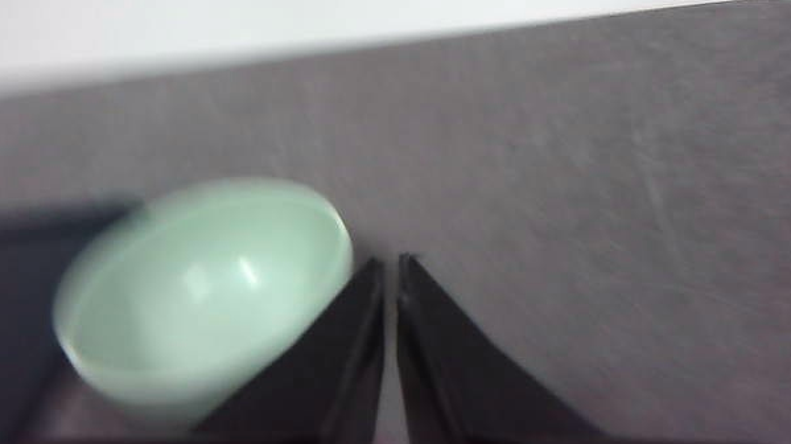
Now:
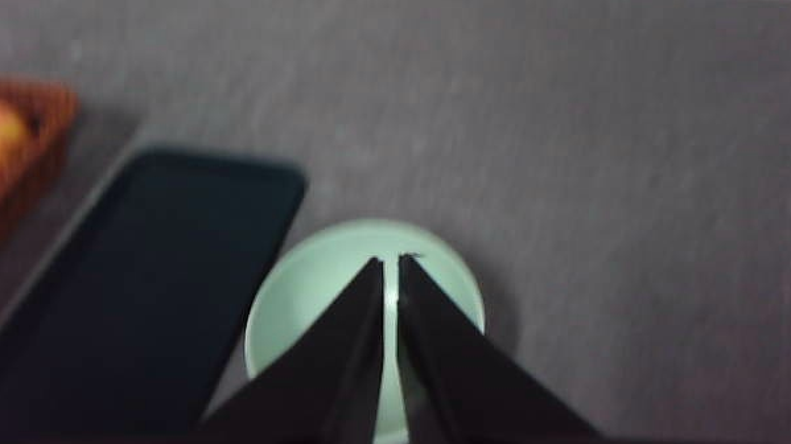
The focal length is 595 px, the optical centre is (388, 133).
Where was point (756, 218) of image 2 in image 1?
[610, 152]
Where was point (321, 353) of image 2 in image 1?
on the gripper
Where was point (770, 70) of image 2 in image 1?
[592, 63]
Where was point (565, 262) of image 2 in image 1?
[439, 219]
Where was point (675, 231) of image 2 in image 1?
[539, 175]
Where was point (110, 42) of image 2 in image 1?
out of view
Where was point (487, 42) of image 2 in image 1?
[339, 89]
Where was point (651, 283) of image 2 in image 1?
[527, 216]
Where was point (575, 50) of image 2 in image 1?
[421, 80]
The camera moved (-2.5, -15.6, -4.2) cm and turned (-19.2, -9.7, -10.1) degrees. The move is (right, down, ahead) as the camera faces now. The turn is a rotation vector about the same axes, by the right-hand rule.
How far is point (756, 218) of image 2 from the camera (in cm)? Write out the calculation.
In image 1: (610, 152)
Lens distortion: small
Without the rotation = (610, 152) rotated by (19.2, 9.7, 10.1) degrees = (756, -5)
Parallax in y = -5 − 218 = -223 px
Pixels from centre = -5 − 133 = -138 px
Depth = (focal length × move down − pixels from centre × move ahead) ÷ parallax = (595 × (-15.6) − (-138) × (-4.2)) ÷ (-223) = (-9282 − 579.6) ÷ (-223) = -9861.6 ÷ (-223) = 44.2 cm
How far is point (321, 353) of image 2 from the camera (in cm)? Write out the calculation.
In image 1: it moves with the camera, so can't triangulate
Depth by eye ≈ 8.5 cm
